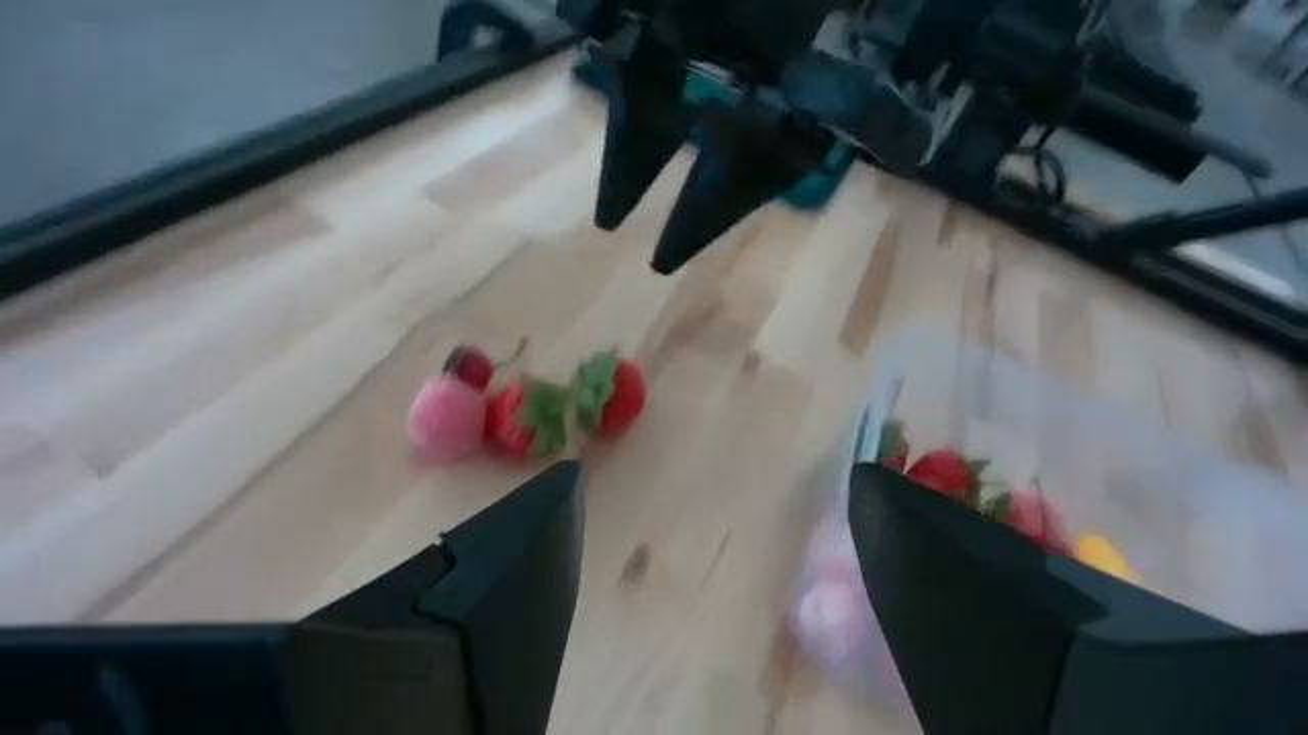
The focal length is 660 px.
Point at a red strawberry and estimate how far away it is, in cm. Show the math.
Pixel: (605, 378)
Edges: (609, 352), (609, 435)
Size in the image = 435 - 352 = 83 px
Real size ≈ 3.8 cm
Distance = focal length × real size / size in the image = 660 × 3.8 / 83 = 30.2 cm
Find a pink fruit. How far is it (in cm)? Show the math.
Pixel: (446, 411)
Edges: (430, 456), (465, 385)
Size in the image = √((465 - 430)² + (456 - 385)²) = 79 px
Real size ≈ 3.2 cm
Distance = focal length × real size / size in the image = 660 × 3.2 / 79 = 26.7 cm
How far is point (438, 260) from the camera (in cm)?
35.7
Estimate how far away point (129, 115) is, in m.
1.59
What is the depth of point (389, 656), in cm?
4.5
